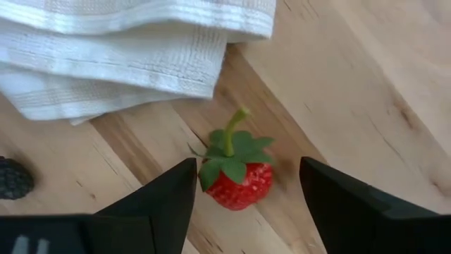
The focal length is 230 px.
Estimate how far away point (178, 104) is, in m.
0.117
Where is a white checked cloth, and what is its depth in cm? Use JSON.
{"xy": [134, 49], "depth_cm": 8.6}
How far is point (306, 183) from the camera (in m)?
0.099
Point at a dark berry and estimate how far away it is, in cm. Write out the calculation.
Position in the image: (14, 178)
Edge pixels: (17, 161), (17, 198)
Size in the image = 198 - 161 = 37 px
True size: about 2.1 cm
Distance = focal length * true size / size in the image = 230 * 2.1 / 37 = 13.1 cm
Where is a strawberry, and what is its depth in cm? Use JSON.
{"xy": [237, 179], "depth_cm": 9.3}
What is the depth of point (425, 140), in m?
0.104
